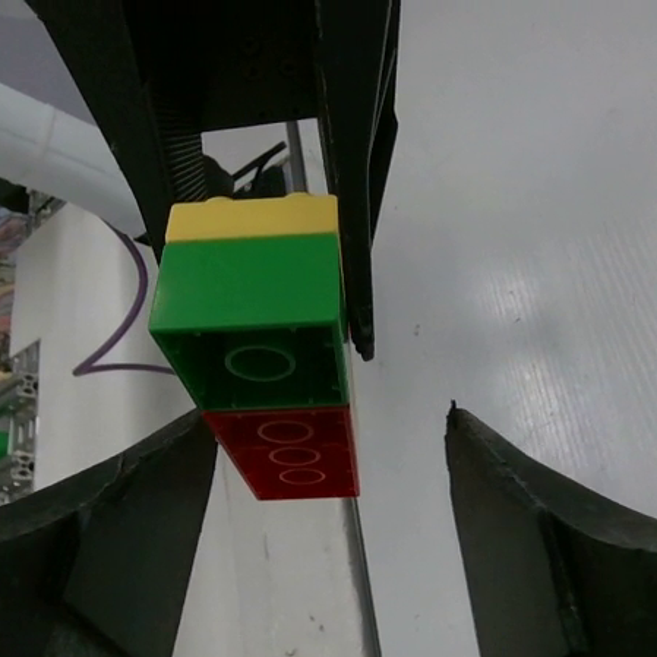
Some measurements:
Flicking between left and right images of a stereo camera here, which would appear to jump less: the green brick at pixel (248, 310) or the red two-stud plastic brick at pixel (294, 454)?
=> the red two-stud plastic brick
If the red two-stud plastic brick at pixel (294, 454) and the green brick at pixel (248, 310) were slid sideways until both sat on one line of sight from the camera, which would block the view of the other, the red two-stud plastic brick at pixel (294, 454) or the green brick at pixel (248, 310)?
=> the green brick
